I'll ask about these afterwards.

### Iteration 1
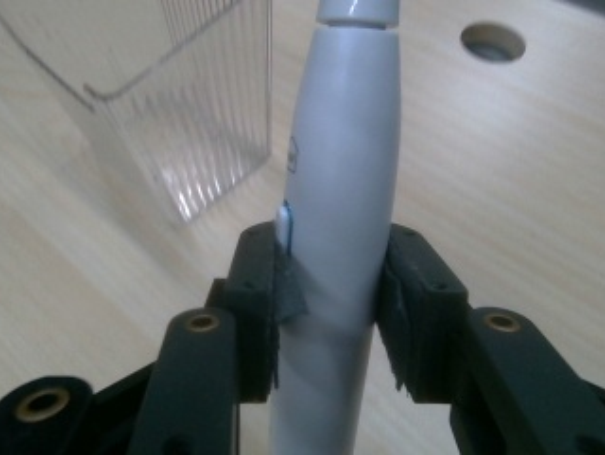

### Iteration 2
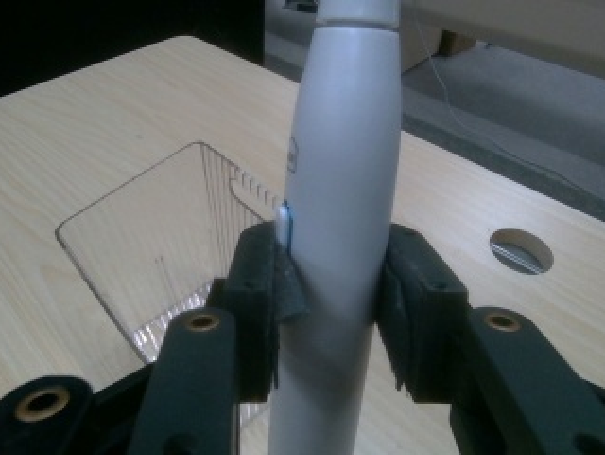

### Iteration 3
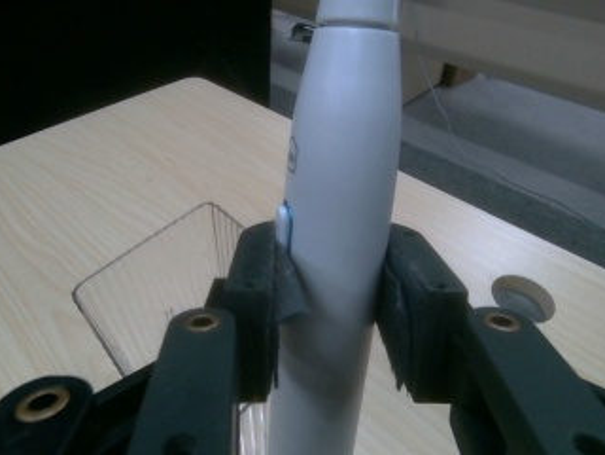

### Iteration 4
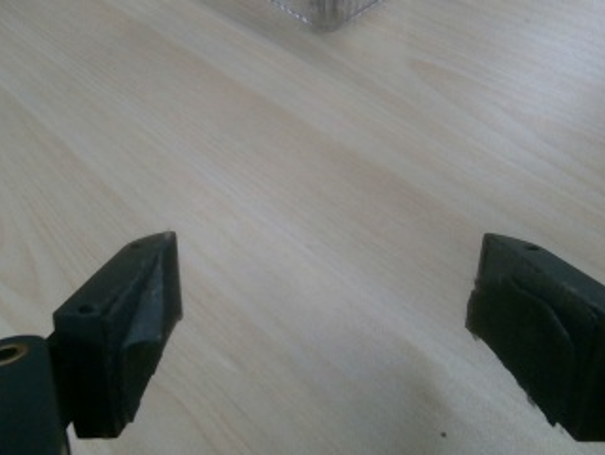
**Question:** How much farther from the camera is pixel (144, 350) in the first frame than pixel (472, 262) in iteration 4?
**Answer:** 5.8 centimetres

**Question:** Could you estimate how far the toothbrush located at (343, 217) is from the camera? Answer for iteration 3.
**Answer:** approximately 8.4 centimetres

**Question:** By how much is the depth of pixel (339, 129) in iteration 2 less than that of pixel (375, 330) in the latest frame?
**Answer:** 5.9 centimetres

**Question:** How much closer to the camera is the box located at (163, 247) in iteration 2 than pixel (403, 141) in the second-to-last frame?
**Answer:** 150.1 centimetres

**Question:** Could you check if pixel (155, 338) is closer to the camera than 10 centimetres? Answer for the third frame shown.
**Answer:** no

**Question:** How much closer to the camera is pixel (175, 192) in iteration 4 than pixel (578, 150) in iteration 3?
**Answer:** 159.9 centimetres

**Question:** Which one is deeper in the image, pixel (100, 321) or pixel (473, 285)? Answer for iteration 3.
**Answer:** pixel (473, 285)

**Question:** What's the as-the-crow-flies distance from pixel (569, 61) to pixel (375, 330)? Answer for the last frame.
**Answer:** approximately 16.9 centimetres

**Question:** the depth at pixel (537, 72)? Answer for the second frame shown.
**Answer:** approximately 201.9 centimetres

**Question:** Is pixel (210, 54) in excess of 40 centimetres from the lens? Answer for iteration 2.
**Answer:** yes

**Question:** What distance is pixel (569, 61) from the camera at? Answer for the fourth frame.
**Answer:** approximately 20.3 centimetres

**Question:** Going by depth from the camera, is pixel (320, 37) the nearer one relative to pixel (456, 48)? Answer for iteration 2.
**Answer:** yes

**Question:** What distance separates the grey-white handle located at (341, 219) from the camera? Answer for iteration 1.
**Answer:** approximately 8.3 centimetres

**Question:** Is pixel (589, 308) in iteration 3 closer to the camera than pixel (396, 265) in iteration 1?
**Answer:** no

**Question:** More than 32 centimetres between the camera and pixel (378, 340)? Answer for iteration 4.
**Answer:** no

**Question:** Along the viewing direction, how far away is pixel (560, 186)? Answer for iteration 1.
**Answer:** approximately 26.3 centimetres

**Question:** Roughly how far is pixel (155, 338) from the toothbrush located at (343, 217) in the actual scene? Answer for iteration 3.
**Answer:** approximately 21.9 centimetres

